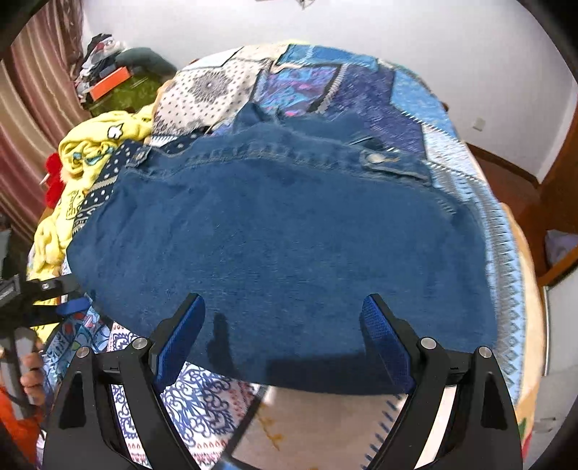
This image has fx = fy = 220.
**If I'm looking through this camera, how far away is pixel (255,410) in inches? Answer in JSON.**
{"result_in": 5}

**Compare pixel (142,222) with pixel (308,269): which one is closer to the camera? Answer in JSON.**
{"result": "pixel (308,269)"}

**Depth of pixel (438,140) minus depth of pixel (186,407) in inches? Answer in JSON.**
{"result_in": 8}

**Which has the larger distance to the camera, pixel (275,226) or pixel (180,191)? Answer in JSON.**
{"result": "pixel (180,191)"}

